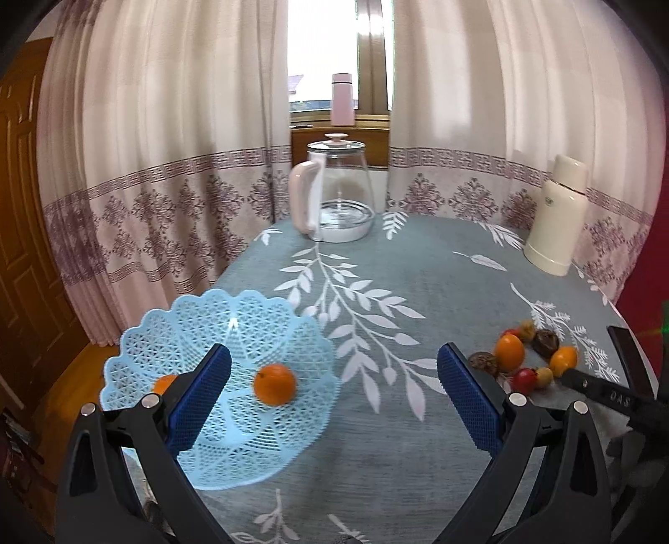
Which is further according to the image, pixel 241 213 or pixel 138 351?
pixel 241 213

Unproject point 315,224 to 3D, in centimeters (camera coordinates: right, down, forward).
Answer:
(-3.2, -9.5, 48.1)

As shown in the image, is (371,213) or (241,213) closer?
(371,213)

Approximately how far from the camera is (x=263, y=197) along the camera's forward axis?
661 mm

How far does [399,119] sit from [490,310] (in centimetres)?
46.2

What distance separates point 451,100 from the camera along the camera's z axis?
489 millimetres

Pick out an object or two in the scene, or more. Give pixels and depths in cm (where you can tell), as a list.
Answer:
- pale blue perforated plastic basket (200, 335): 25.5 cm
- clear glass kettle (335, 191)

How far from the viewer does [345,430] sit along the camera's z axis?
7.65 inches

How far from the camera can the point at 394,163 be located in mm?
570

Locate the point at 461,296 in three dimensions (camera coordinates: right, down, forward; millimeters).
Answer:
(192, 33, 345)

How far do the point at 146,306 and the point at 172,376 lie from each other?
1092mm

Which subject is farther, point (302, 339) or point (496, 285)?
point (496, 285)

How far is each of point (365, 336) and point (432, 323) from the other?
0.091m

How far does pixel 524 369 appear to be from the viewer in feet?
0.669

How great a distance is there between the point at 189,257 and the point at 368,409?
0.787 meters

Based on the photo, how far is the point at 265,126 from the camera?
0.581 m

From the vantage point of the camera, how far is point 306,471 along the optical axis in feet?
0.524

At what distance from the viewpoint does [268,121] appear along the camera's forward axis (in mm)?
581
